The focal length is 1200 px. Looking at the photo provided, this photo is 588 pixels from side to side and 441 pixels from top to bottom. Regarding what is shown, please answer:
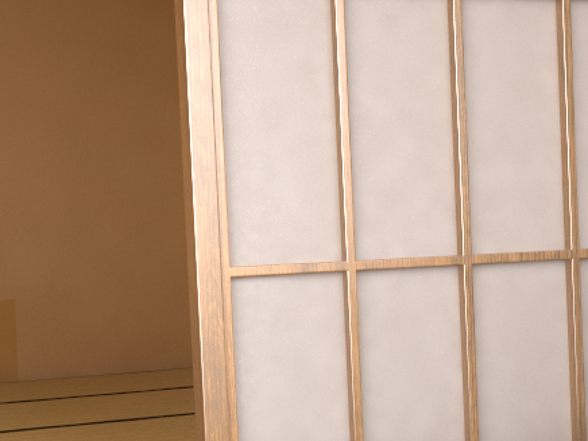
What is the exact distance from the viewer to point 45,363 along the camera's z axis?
6958 millimetres

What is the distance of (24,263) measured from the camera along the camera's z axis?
273 inches

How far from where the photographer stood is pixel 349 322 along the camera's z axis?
1.23m

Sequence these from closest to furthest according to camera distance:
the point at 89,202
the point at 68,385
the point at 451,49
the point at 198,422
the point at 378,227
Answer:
the point at 198,422
the point at 451,49
the point at 378,227
the point at 68,385
the point at 89,202

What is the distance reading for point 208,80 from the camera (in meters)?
1.19

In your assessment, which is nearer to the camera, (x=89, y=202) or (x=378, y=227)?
(x=378, y=227)

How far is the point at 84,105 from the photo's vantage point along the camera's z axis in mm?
7078

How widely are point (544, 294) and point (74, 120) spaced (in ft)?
15.7

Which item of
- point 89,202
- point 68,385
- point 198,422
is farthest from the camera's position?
point 89,202

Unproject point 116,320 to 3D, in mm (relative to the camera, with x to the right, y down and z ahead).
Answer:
(-1040, 590, 7091)

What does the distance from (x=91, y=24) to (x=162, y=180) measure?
0.98 m

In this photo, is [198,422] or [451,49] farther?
[451,49]

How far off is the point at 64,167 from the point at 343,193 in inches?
235

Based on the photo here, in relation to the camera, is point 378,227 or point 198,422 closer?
point 198,422

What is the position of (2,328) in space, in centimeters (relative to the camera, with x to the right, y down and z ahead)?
(-166, 62, 689)

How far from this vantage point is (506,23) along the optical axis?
8.98 feet

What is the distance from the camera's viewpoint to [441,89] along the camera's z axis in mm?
2521

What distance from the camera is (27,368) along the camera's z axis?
693cm

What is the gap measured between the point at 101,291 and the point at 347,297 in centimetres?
597

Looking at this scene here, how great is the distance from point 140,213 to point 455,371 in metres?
4.87

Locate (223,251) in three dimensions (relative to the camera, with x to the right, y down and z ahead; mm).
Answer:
(-70, 31, 1191)

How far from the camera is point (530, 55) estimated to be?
9.43ft

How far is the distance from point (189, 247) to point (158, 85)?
611 cm
